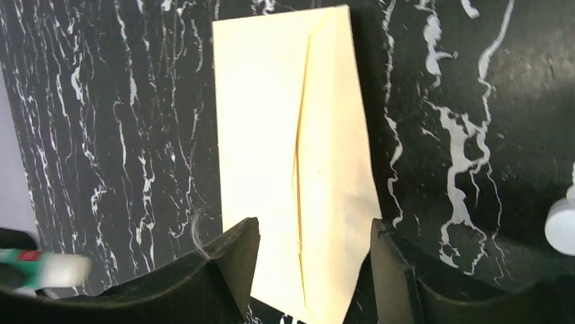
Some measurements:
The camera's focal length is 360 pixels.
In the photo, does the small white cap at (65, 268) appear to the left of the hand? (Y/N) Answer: Y.
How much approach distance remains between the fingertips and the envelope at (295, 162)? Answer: 88 mm.
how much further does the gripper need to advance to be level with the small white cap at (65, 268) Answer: 5 mm.
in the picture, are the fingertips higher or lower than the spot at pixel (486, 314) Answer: Higher.
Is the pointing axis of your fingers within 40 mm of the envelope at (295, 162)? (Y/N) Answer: N.
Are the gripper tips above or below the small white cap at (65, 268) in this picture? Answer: Above.
